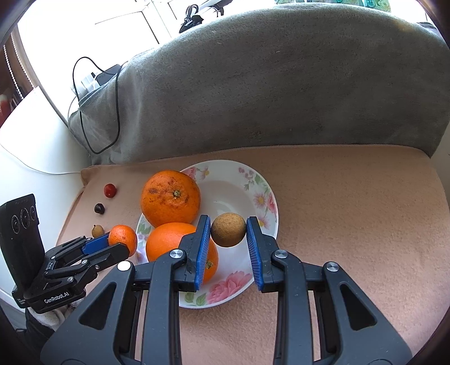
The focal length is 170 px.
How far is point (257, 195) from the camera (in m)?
0.18
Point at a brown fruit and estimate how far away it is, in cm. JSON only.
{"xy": [228, 226], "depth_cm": 11.4}
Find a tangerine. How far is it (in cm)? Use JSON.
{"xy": [171, 194], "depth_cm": 17.8}
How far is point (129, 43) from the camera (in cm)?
57.6
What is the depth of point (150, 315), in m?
0.04
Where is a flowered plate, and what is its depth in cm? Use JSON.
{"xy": [230, 186], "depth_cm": 21.2}
